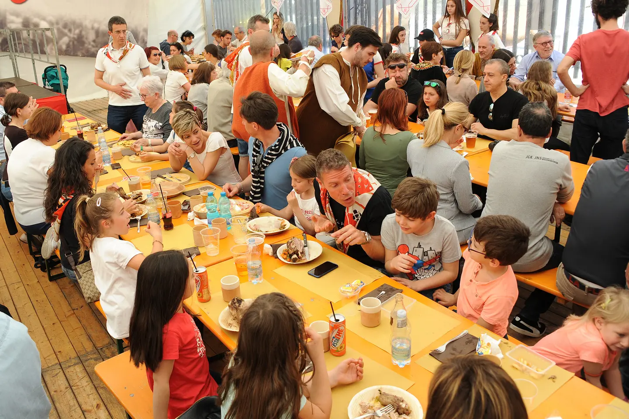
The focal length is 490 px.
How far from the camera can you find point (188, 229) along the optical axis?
346 centimetres

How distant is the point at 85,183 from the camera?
3559mm

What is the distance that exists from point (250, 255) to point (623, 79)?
14.2 ft

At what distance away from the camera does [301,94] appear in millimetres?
4789

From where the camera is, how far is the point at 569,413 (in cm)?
171

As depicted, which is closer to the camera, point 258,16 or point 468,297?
point 468,297

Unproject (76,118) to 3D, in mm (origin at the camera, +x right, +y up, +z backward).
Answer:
(-3425, 1318, -7012)

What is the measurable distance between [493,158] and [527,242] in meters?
1.15

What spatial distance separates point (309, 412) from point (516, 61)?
27.9 feet

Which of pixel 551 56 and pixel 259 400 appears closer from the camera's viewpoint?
pixel 259 400

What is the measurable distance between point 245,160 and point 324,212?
1.96m

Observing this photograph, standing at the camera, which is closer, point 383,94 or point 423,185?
point 423,185

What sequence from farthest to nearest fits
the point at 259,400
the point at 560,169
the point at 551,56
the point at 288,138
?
1. the point at 551,56
2. the point at 288,138
3. the point at 560,169
4. the point at 259,400

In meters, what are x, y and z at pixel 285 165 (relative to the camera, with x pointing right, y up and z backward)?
(-0.23, 0.36, -3.91)

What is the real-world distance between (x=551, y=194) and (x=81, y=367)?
3.46 meters

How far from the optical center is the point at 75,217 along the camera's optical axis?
312 cm

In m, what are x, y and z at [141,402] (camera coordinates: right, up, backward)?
(-0.80, -0.89, -2.25)

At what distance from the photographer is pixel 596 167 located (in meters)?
2.86

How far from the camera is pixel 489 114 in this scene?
500 centimetres

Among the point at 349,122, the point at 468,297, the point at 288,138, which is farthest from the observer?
the point at 349,122

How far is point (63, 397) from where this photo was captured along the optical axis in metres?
3.20

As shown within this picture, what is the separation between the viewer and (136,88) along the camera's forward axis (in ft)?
21.6

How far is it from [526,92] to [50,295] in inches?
197
